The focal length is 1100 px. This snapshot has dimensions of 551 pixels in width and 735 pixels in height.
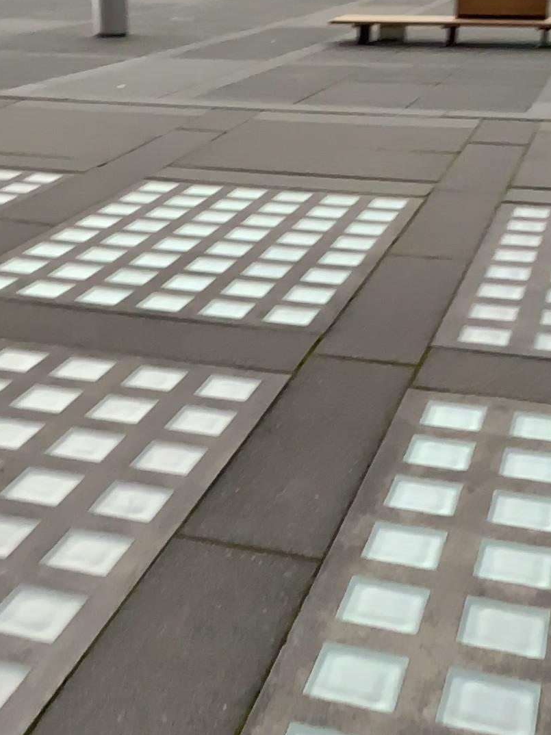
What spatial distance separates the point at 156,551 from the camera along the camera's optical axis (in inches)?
106

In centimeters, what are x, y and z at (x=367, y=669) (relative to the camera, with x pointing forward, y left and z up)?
(228, -19, -63)

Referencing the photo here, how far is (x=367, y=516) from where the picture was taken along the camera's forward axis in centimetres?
287

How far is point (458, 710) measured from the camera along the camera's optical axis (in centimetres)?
216

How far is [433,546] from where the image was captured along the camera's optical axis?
2.75m

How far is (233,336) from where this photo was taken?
13.3 ft

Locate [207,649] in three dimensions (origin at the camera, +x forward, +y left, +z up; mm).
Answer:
(2324, 145, -603)

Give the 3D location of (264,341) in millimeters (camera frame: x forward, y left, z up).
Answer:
(4013, 42, 95)

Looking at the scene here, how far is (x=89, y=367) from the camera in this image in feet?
12.4

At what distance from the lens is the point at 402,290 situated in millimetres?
4531

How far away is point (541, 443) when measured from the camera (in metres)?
3.27

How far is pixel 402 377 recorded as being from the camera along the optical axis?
373 centimetres
